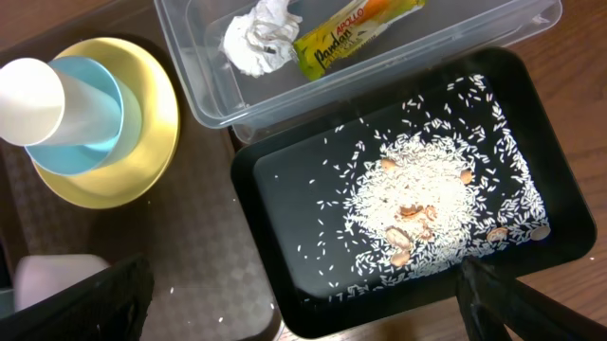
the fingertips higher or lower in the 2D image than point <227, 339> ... higher
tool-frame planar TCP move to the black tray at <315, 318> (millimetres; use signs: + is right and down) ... +14, +188
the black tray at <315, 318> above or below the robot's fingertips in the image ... below
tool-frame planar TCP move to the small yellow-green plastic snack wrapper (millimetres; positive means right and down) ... +58, -80
